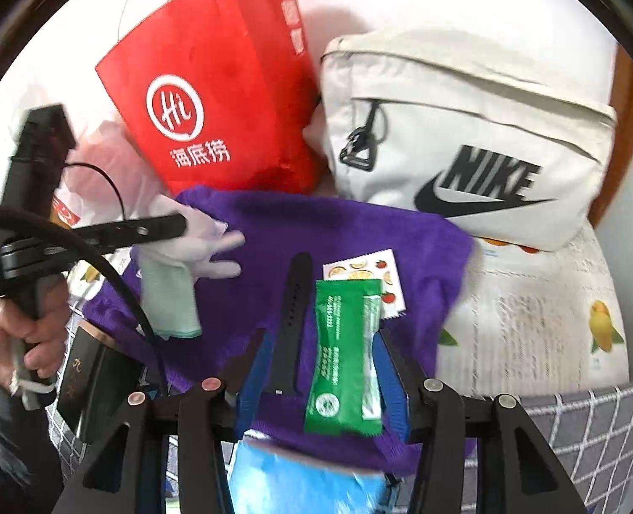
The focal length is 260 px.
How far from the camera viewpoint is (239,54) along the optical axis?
15.9 centimetres

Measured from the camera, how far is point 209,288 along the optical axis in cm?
25.3

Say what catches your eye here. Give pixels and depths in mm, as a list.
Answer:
- small fruit-print packet (380, 273): 223 mm
- cream canvas Nike bag (464, 130): 166 mm
- green foil sachet (346, 357): 182 mm
- white logo (199, 115): 216 mm
- black rubber watch strap (292, 320): 217 mm

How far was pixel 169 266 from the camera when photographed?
182 millimetres

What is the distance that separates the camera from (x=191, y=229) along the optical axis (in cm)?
19.4

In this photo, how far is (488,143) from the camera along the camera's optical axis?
162 mm

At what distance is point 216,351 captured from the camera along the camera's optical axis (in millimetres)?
210

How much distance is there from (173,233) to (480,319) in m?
0.262

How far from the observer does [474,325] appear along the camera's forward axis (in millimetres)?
186

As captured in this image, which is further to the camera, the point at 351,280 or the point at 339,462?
the point at 351,280

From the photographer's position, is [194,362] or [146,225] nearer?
[146,225]

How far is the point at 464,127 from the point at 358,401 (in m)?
0.225

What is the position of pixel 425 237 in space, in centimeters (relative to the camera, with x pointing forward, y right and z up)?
(21.3, 9.5, 1.8)

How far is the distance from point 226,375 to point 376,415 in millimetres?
124

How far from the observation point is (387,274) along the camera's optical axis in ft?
0.722

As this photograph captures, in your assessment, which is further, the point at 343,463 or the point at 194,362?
the point at 194,362

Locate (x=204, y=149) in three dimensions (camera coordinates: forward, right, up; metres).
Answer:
(0.254, -0.126, 0.122)

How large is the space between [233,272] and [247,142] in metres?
0.131
